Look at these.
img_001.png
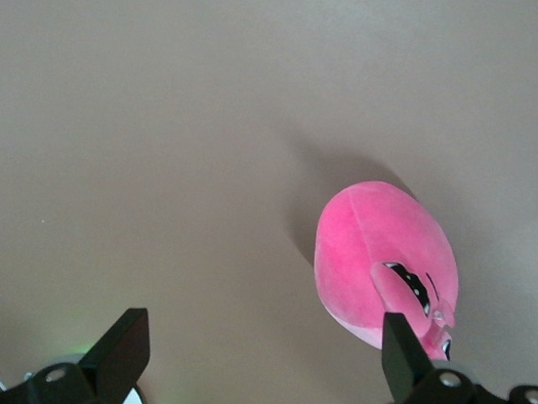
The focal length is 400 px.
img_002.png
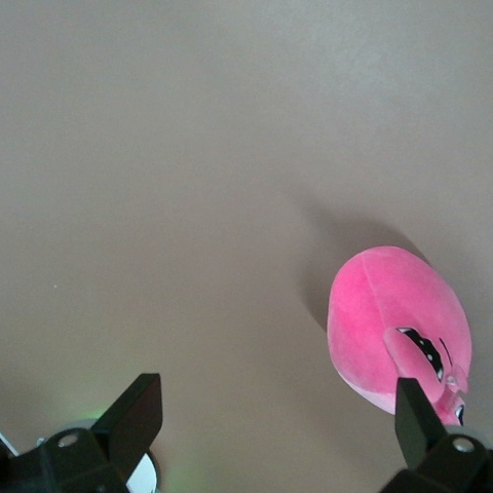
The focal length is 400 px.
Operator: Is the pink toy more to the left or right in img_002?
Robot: Right.
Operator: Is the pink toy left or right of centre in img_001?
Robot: Right.
